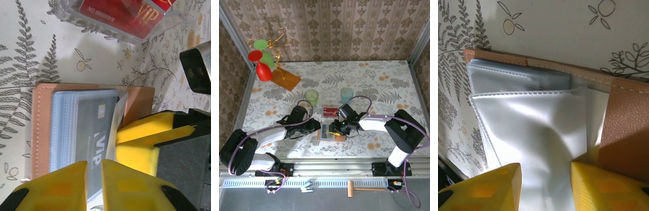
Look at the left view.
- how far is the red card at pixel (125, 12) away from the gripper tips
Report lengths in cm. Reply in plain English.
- Approximately 11.3 cm.
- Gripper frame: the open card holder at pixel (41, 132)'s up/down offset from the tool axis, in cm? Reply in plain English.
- 0.7 cm up in the wrist view.
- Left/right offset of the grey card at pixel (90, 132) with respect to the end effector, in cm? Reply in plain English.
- Looks like 0.3 cm left.
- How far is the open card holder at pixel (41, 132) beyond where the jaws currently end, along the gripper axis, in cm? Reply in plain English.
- 2.5 cm from the fingertips.
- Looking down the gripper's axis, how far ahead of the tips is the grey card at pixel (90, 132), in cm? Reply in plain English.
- 4.2 cm from the fingertips.
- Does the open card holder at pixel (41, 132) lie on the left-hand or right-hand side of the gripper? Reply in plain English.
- It's left for the open card holder at pixel (41, 132).
